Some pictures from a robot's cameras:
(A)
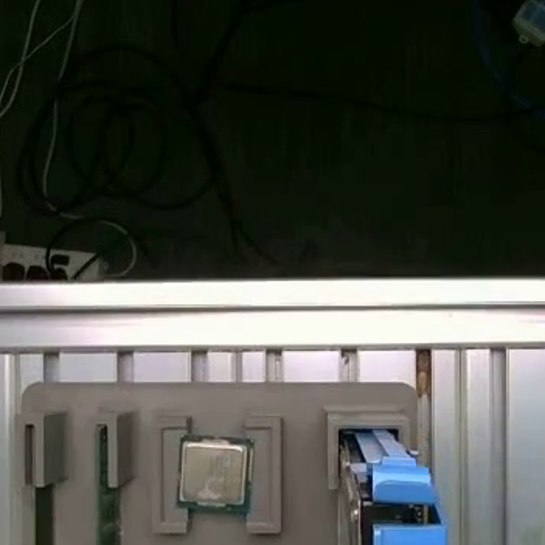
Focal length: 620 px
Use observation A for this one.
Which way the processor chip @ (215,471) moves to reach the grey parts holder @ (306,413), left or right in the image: right.
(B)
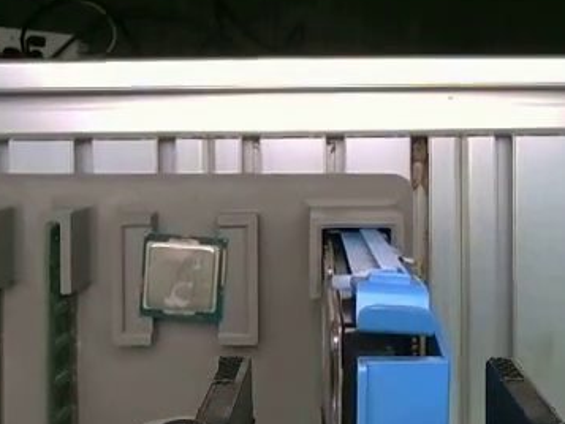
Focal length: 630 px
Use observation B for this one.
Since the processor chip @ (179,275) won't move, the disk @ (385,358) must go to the left in the image to meet it.
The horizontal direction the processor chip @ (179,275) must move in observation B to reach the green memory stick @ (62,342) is left.
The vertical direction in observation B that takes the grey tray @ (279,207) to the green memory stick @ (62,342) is down.
